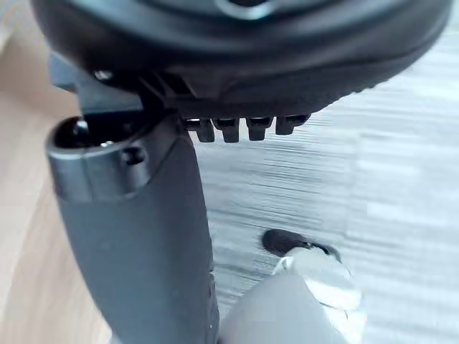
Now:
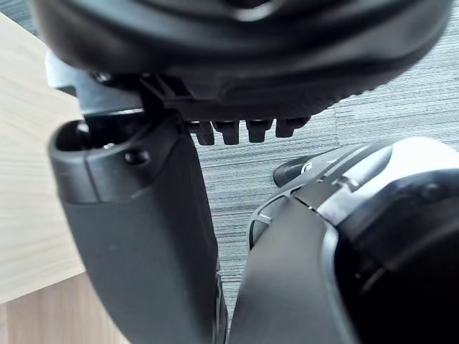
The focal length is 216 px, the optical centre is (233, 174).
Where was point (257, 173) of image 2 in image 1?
[256, 242]
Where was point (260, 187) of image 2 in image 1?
[254, 257]
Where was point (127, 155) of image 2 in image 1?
on the gripper
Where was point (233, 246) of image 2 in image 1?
hidden
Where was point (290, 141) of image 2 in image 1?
[300, 226]
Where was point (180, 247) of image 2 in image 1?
on the gripper
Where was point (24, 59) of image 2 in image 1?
hidden
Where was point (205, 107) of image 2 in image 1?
on the gripper
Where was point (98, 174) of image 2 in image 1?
moved
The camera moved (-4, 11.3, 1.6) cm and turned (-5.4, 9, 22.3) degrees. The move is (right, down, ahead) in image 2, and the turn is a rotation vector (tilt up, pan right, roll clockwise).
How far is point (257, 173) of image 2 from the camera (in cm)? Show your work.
Same point in image 1: (256, 242)
Lens distortion: small
Without the rotation = (256, 242) rotated by (5.4, -9, -22.3) degrees = (242, 213)
Parallax in y = 213 - 173 = 40 px
Pixels from centre = 213 - 174 = 39 px
Depth = (focal length * move down - pixels from centre * move ahead) / parallax = (216 * 11.3 - 39 * 1.6) / 40 = (2440.8 - 62.4) / 40 = 2378.4 / 40 = 59.5 cm
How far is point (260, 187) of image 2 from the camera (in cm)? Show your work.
Same point in image 1: (254, 257)
Lens distortion: small
Without the rotation = (254, 257) rotated by (5.4, -9, -22.3) degrees = (246, 227)
Parallax in y = 227 - 187 = 40 px
Pixels from centre = 227 - 174 = 53 px
Depth = (focal length * move down - pixels from centre * move ahead) / parallax = (216 * 11.3 - 53 * 1.6) / 40 = (2440.8 - 84.8) / 40 = 2356 / 40 = 58.9 cm
